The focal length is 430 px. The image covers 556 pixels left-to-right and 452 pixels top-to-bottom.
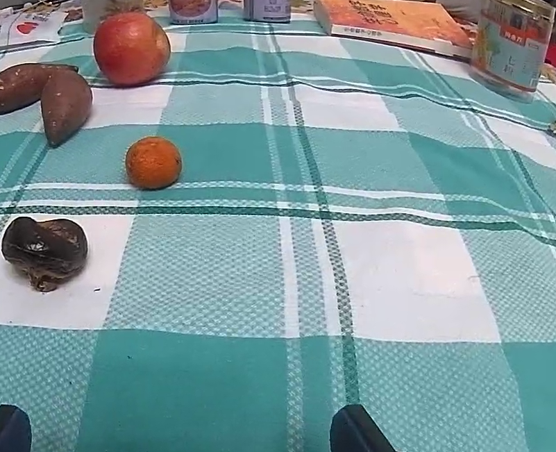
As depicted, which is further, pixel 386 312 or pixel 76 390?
pixel 386 312

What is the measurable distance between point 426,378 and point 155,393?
10.8cm

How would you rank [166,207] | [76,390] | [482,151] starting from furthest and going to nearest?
1. [482,151]
2. [166,207]
3. [76,390]

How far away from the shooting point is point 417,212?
0.240 meters

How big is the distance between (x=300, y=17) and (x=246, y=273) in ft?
1.656

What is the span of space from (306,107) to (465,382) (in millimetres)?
235

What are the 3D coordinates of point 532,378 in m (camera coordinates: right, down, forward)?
(0.122, 0.062, 0.163)

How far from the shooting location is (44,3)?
3.542ft

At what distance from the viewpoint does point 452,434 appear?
5.57 inches

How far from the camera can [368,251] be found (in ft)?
0.691

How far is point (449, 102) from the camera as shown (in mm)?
380

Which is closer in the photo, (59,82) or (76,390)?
(76,390)

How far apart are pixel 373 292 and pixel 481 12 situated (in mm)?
426

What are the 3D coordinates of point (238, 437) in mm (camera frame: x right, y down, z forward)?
(-11, 72, 133)

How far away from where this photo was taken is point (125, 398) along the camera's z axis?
13.8 cm

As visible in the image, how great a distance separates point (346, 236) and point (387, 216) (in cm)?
3.3

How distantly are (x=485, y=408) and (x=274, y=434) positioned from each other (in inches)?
3.55

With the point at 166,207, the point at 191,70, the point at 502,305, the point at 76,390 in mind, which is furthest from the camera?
the point at 191,70

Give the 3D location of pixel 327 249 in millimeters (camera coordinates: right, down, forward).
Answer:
(24, 11, 209)

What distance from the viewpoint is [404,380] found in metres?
0.158

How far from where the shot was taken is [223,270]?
191mm

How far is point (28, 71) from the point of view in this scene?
1.005 feet

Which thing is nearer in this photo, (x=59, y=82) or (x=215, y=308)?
(x=215, y=308)
